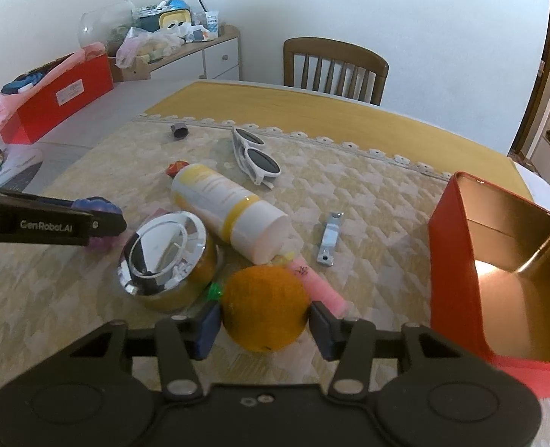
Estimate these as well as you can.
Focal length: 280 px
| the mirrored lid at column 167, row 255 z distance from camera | 7.1 in |
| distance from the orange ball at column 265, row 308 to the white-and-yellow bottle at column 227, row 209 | 3.8 in |
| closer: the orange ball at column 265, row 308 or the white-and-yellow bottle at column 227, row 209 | The orange ball |
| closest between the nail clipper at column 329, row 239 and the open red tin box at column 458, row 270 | The open red tin box |
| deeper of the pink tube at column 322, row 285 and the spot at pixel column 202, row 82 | The spot at pixel column 202, row 82 |
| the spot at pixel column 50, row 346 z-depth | 6.0 in |
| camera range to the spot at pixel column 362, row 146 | 13.8 in |
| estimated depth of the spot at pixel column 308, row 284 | 7.5 in |
